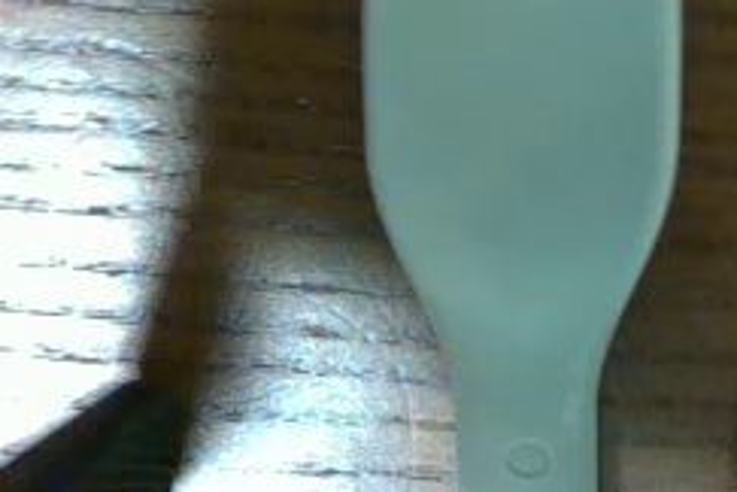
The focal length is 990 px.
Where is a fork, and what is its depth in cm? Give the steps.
Position in the image: (517, 50)
Edge pixels: (368, 136), (677, 136)
Span in the image = 677 - 368 = 309 px
Actual span ≈ 2.6 cm
Depth = focal length · actual span / span in the image = 990 · 2.6 / 309 = 8.3 cm
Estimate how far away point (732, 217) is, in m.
0.090
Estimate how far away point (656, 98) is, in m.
0.082
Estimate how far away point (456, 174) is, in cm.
8.3
